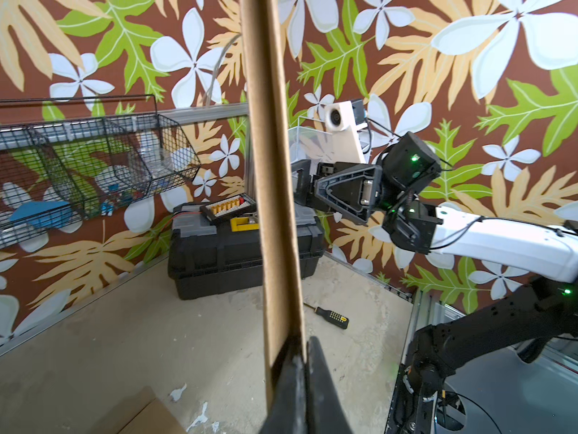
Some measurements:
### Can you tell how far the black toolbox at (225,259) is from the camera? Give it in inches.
From the lens, the black toolbox at (225,259) is about 24.5 inches away.

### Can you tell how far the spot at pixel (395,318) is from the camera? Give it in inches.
From the lens, the spot at pixel (395,318) is about 27.4 inches away.

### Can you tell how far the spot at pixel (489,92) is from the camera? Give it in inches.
From the lens, the spot at pixel (489,92) is about 19.5 inches away.

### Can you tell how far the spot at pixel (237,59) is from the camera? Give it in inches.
From the lens, the spot at pixel (237,59) is about 30.2 inches away.

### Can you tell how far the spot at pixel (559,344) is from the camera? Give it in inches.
From the lens, the spot at pixel (559,344) is about 25.7 inches away.

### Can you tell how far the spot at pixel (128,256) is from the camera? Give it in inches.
From the lens, the spot at pixel (128,256) is about 28.8 inches away.

